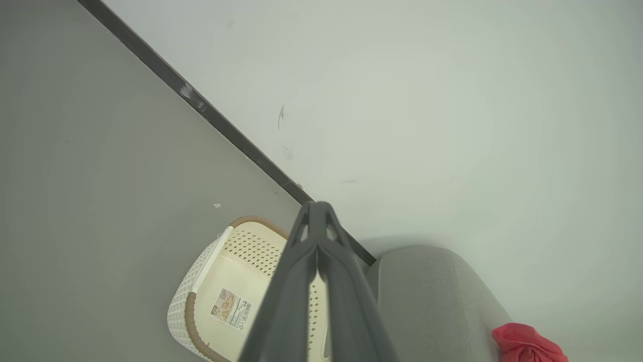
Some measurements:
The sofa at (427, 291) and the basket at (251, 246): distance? 45.0 cm
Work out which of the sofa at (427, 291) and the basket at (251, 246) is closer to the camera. the basket
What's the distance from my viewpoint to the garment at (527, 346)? 47.4 cm
